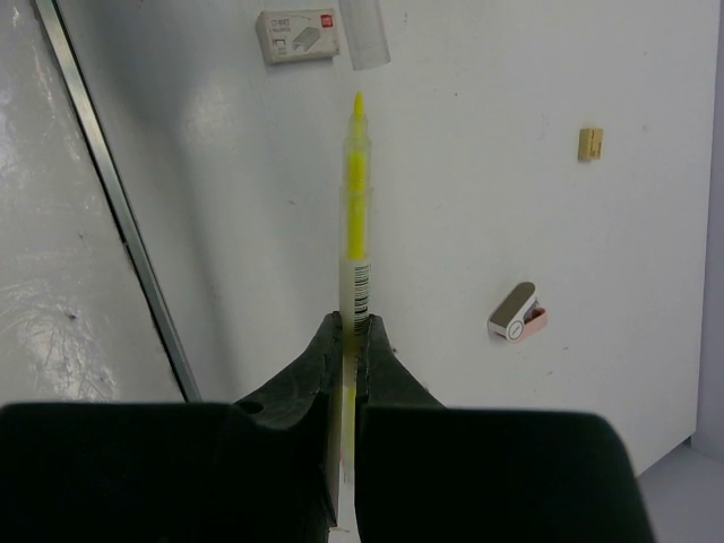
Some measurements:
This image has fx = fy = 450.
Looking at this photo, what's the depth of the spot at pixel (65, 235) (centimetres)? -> 28.0
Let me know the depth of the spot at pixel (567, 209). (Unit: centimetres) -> 49.0
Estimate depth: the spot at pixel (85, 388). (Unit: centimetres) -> 30.3
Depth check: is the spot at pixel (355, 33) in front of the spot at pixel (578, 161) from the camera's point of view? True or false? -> True.
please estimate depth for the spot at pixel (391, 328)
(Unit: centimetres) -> 41.4
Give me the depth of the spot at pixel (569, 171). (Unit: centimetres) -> 47.8
